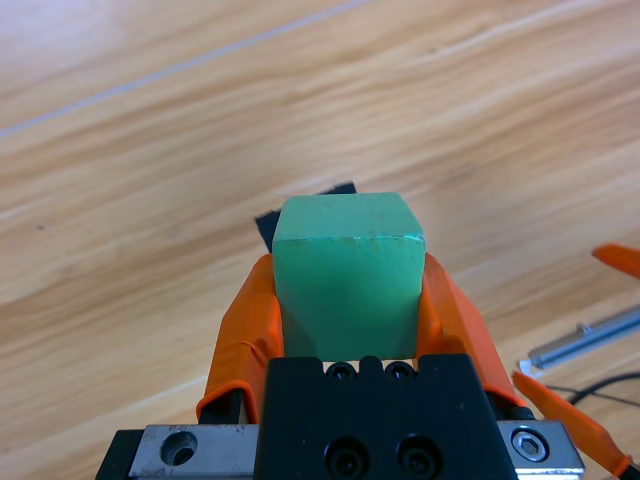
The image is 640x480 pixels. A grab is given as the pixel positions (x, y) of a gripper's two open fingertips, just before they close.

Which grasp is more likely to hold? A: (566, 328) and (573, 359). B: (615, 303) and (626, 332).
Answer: A

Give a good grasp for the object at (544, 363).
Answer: [[573, 316], [591, 361]]

